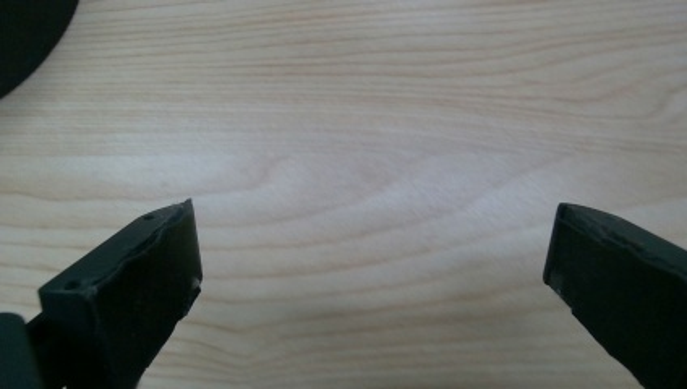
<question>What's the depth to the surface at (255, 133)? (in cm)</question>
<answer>about 14.3 centimetres</answer>
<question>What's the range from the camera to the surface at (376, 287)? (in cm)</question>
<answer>about 12.6 centimetres</answer>
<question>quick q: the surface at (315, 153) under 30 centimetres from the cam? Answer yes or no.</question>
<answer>yes</answer>
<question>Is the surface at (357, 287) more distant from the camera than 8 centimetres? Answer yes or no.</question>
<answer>yes</answer>
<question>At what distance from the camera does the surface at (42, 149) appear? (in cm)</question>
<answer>about 15.0 centimetres</answer>
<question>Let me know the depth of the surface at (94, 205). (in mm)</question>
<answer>about 142 millimetres</answer>
